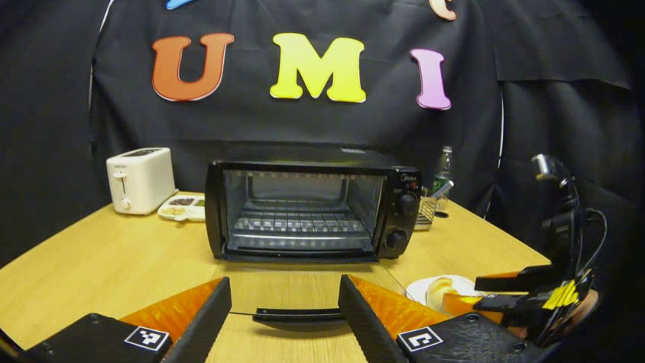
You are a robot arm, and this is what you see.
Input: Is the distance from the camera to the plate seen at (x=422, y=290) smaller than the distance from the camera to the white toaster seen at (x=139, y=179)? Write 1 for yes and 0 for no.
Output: 1
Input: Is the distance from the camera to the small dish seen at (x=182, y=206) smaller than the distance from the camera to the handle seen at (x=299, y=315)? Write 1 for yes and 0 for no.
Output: 0
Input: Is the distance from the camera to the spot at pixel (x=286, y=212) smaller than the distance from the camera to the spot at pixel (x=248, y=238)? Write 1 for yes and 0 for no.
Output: 0
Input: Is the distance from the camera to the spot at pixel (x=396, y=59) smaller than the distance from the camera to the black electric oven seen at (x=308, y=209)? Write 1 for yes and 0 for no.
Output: 0
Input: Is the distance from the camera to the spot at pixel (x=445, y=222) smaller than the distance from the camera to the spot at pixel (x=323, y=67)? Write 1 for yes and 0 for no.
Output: 1
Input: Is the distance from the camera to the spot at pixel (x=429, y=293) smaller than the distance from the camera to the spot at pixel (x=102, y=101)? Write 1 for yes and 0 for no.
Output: 1
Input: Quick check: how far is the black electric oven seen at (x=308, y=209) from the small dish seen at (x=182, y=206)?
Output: Looks like 12.4 inches.
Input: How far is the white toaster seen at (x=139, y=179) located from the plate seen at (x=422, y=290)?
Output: Around 25.2 inches, point to point.
